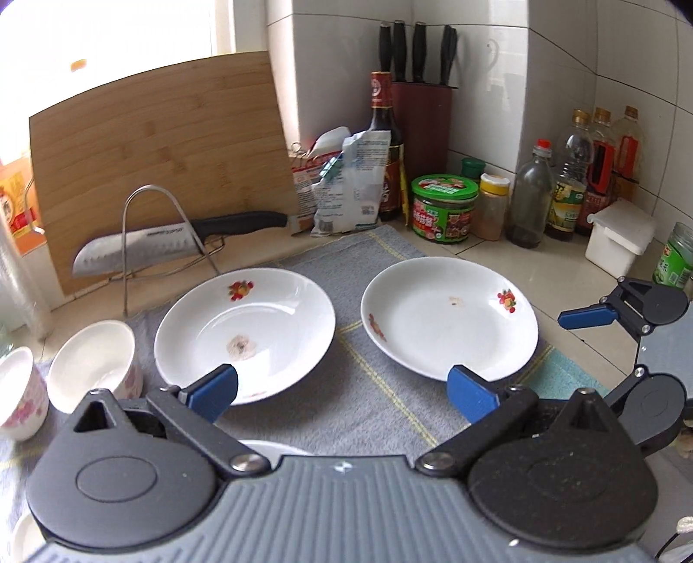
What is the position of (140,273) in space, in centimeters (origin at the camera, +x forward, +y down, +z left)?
(42.0, -2.8, 30.8)

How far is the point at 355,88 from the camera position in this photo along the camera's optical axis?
472mm

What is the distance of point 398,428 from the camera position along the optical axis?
0.774ft

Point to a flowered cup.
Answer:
(17, 390)

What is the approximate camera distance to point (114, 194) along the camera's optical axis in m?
0.303

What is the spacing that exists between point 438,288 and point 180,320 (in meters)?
0.288

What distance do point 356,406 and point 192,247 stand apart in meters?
0.270

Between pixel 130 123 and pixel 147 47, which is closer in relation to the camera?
pixel 130 123

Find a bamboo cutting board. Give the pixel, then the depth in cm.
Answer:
(165,142), 31.9 cm

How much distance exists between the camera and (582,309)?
21.0 cm

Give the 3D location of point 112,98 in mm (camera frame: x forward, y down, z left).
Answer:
(263, -236, 281)

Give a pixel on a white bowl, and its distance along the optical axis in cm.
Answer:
(93, 366), 25.2 cm

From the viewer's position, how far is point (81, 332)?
0.246m

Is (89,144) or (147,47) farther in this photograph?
(147,47)

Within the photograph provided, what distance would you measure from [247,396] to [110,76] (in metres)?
0.564

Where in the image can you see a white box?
[620, 233]

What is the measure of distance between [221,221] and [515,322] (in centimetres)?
35.4

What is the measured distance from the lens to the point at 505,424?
72 millimetres

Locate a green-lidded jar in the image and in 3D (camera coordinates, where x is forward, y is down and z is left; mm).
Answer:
[444,207], at (421, -116, -141)

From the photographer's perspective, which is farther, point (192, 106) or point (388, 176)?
point (388, 176)

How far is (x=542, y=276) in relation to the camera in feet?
1.282

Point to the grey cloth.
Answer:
(373, 390)

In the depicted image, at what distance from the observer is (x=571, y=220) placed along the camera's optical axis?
0.444 metres
